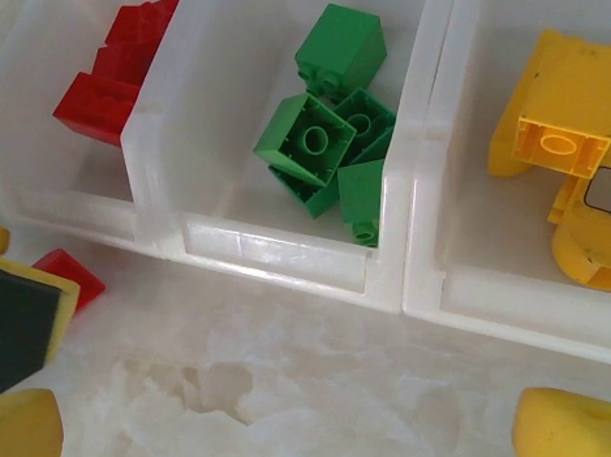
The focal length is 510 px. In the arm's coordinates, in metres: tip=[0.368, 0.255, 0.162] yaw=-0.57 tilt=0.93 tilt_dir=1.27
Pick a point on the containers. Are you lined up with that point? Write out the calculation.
Containers: at (274, 253)
Going straight down, the gripper lands at: (402, 439)
Offset right in the picture ≈ -0.043 m
Offset up in the picture ≈ 0.076 m
Picture right, in the arm's axes = (cos(yaw), sin(yaw)) = (cos(-0.57), sin(-0.57)) = (0.842, -0.540)
Picture up, in the arm's axes = (-sin(yaw), cos(yaw)) = (0.540, 0.842)
Move = offset right · picture right + offset up · picture up = -0.043 · (0.842, -0.540) + 0.076 · (0.540, 0.842) = (0.005, 0.087) m
Goal = tip + move = (0.368, 0.255) + (0.005, 0.087) = (0.373, 0.342) m
Distance to move = √(0.005² + 0.087²) = 0.087 m
Lined up (within 0.02 m)? 0.087 ≥ 0.02, so no
